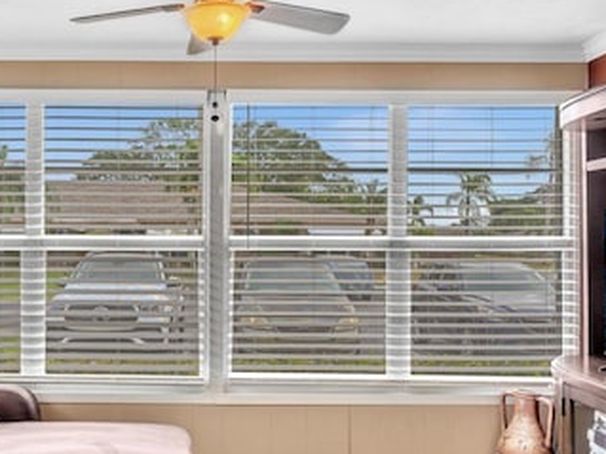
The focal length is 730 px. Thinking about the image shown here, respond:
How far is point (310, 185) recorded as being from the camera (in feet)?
13.8

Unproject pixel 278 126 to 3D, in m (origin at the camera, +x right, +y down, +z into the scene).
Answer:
(-0.15, -0.57, 4.19)

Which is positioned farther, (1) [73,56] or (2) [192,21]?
(1) [73,56]

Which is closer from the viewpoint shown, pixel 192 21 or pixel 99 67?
pixel 192 21

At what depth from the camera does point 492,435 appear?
13.8 ft

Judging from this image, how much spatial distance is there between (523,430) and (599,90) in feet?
5.76

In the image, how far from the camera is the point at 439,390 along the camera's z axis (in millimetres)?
4249

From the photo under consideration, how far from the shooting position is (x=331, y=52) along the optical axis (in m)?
4.19

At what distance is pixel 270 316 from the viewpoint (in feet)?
13.6

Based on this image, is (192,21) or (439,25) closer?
(192,21)

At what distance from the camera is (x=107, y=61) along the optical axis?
13.3 feet

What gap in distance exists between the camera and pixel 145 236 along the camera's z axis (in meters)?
4.05

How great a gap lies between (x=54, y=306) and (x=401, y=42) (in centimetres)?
243

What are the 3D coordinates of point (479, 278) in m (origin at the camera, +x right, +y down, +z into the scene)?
(0.97, 0.30, 4.33)

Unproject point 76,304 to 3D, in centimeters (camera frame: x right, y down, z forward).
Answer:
(-128, 44, 399)

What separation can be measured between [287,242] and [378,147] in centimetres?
75

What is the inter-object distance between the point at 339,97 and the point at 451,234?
3.29ft

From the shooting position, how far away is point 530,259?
4376 mm

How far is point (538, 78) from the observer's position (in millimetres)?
4402

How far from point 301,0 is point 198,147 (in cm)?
109

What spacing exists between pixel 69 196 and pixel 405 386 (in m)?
2.19
